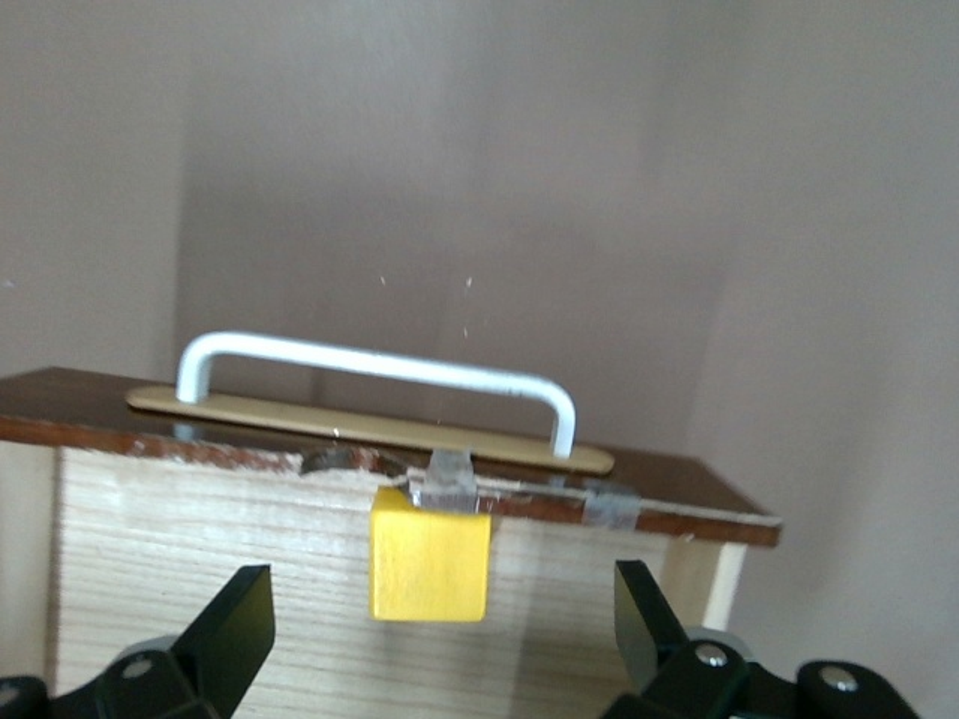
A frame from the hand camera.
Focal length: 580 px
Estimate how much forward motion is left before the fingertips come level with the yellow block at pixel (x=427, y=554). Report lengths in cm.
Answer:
5.8 centimeters
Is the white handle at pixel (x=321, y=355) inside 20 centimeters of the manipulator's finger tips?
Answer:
yes
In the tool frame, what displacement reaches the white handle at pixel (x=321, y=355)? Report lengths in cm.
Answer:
5.3 centimeters left / 5.4 centimeters up / 7.5 centimeters forward
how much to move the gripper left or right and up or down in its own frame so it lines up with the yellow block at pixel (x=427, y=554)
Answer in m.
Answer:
0.010 meters left / 0.022 meters down
